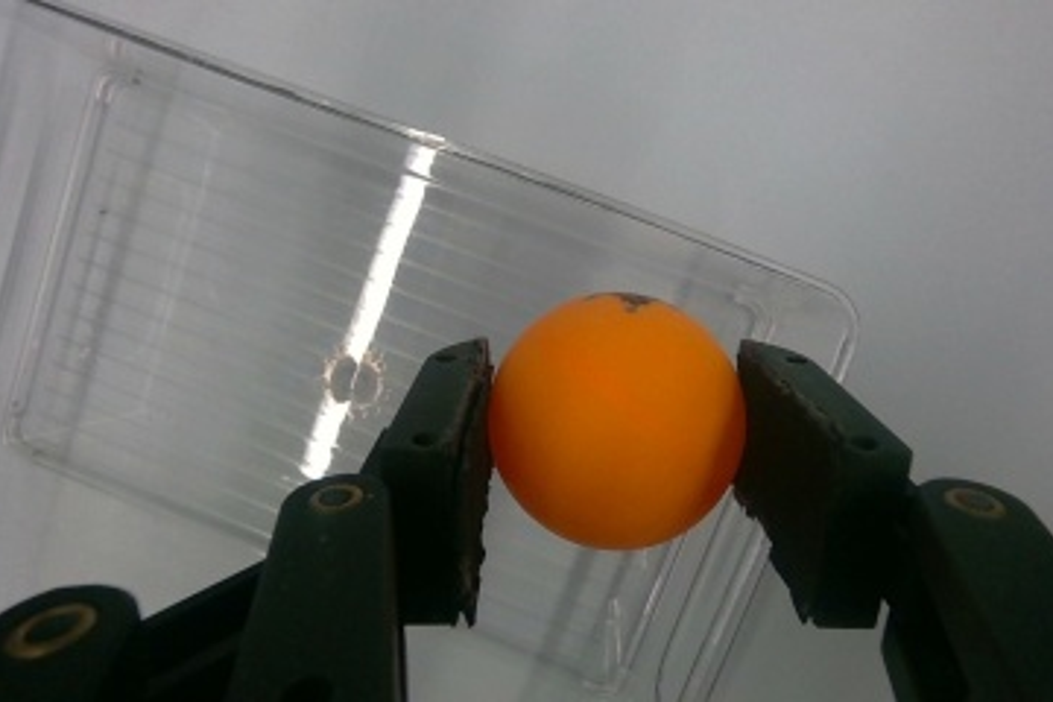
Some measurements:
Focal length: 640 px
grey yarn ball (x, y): Grey yarn ball not visible.
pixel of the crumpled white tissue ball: Not in the image.
